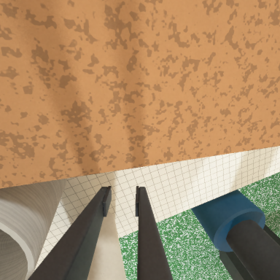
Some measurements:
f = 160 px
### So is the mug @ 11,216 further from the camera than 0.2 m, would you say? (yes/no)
no

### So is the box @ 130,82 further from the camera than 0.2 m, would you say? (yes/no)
no

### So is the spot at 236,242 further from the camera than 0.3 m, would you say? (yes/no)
no

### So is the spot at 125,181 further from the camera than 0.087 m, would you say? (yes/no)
yes

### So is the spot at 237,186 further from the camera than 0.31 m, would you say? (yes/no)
no

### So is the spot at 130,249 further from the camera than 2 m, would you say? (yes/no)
no

